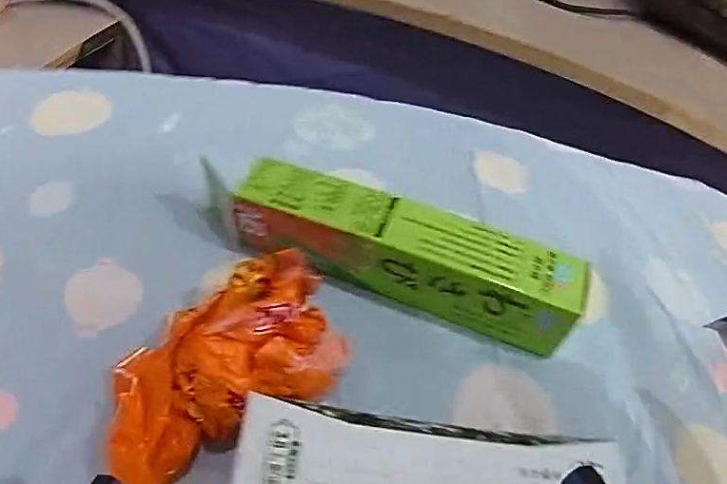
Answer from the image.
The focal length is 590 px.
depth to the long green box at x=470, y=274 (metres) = 0.218
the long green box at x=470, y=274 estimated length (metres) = 0.145
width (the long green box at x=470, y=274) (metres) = 0.042
